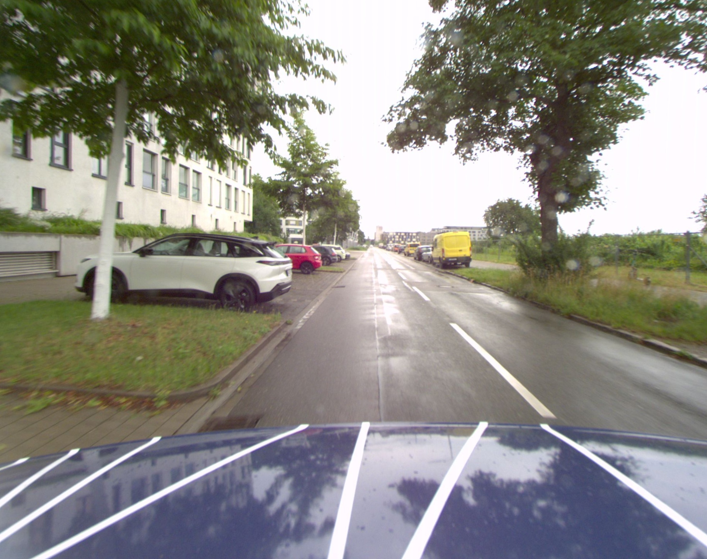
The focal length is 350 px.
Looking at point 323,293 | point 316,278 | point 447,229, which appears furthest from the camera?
point 447,229

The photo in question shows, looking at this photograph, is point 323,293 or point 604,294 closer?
point 604,294

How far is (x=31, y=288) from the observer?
32.9 feet

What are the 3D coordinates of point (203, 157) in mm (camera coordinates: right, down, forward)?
(-2519, -2055, 5820)

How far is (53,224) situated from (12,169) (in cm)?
255

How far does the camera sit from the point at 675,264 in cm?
1969

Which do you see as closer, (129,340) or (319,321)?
(129,340)

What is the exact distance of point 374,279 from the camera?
49.1ft

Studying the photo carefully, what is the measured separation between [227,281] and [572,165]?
9.83m

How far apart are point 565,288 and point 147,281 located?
9870 millimetres

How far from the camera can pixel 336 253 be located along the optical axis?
999 inches

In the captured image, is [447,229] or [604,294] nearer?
[604,294]

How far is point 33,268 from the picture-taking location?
431 inches

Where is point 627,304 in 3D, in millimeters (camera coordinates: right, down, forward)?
(6169, 545, 7631)

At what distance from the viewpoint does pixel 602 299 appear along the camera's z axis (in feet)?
25.8

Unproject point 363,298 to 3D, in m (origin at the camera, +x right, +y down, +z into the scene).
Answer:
(0.32, 0.52, 10.04)

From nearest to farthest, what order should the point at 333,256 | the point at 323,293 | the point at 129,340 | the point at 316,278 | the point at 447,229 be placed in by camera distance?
the point at 129,340 → the point at 323,293 → the point at 316,278 → the point at 447,229 → the point at 333,256

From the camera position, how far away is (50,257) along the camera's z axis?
1134 cm

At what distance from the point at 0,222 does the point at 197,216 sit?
1624 centimetres

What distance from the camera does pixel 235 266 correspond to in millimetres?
7452

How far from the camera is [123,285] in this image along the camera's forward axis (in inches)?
291

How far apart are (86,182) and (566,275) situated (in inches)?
777

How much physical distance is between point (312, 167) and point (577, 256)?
1345 centimetres
